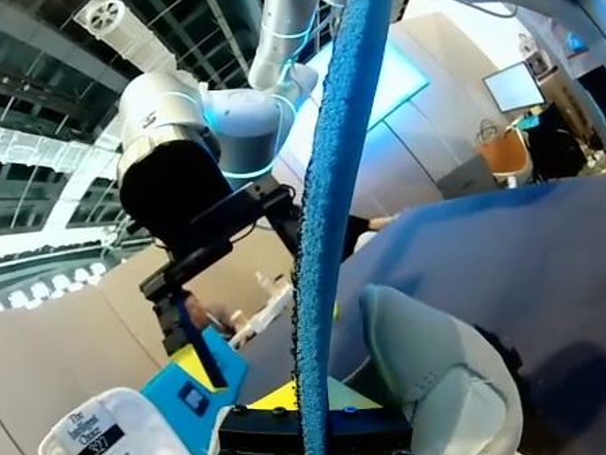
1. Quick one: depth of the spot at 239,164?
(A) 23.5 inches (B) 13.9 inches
(B)
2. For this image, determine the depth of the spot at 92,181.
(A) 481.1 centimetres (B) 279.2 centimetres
(A)
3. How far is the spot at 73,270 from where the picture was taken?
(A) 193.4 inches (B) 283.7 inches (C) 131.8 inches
(A)
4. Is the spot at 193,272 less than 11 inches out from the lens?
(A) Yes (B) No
(A)
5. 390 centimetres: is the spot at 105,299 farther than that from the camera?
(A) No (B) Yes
(A)
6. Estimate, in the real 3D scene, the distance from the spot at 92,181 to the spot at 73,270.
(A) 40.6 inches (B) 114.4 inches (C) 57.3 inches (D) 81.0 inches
(D)
